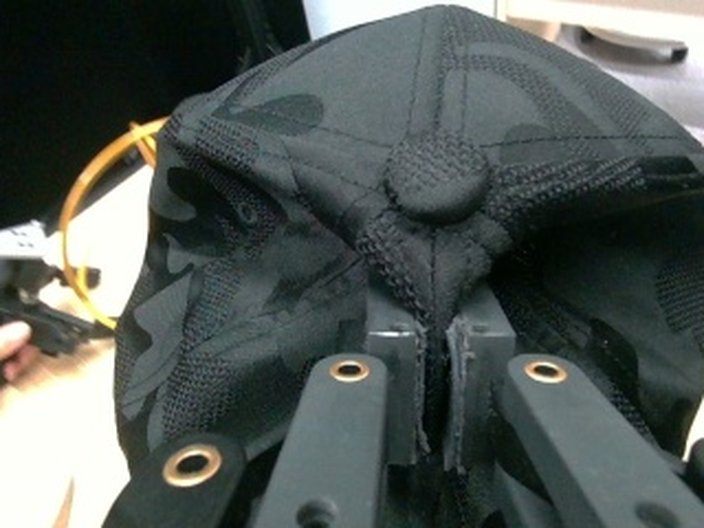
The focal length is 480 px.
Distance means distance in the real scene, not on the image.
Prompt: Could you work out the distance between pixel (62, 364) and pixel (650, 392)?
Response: roughly 54.6 centimeters

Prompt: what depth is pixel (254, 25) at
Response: Its depth is about 151.4 centimeters.

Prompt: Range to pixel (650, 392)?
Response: 11.1 centimeters from the camera.

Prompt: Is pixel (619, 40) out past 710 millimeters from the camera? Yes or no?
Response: Yes.

